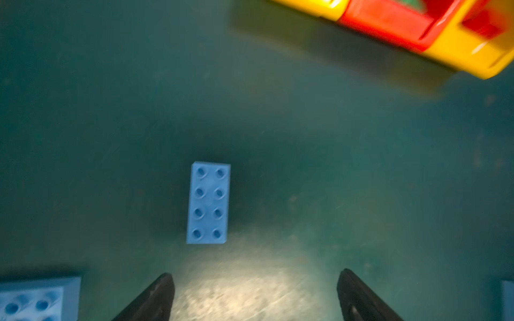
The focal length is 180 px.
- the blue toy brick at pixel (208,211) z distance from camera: 0.15 meters
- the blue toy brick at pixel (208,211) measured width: 0.03 meters
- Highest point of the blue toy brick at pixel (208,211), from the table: 0.02 meters
